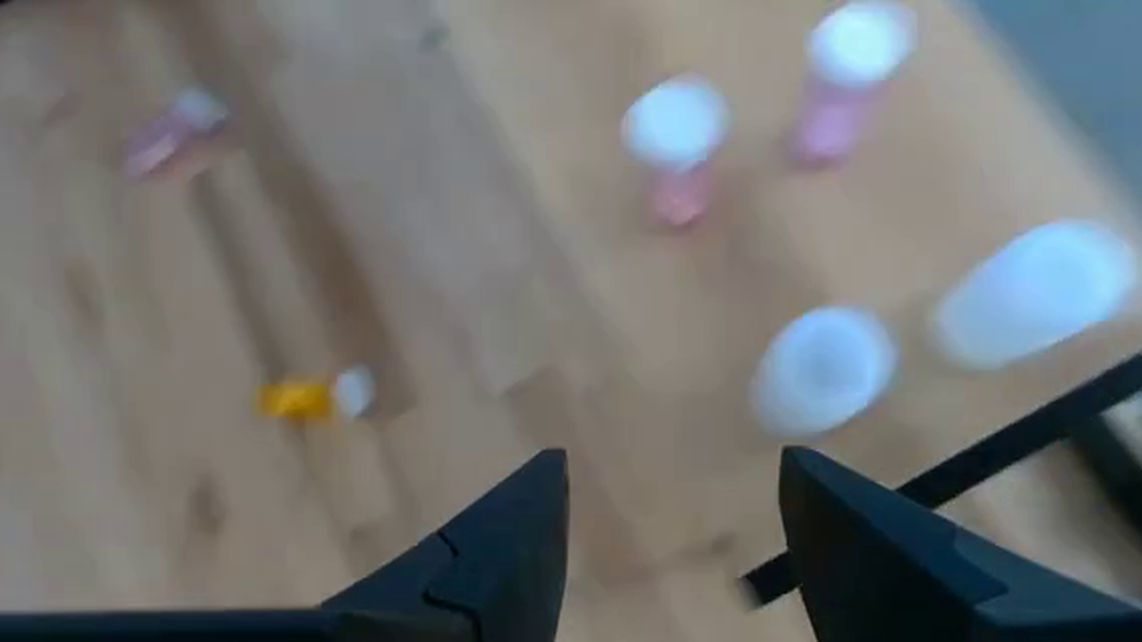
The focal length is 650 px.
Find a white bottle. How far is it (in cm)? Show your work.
Location: (825, 366)
Opposite edges: (795, 318), (846, 421)
Size in the image = √((846 - 795)² + (421 - 318)²) = 115 px
Actual size ≈ 3.3 cm
Depth = focal length · actual size / size in the image = 650 · 3.3 / 115 = 18.7 cm
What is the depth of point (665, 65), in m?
0.277
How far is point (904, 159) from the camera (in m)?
0.259
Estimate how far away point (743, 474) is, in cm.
23.8
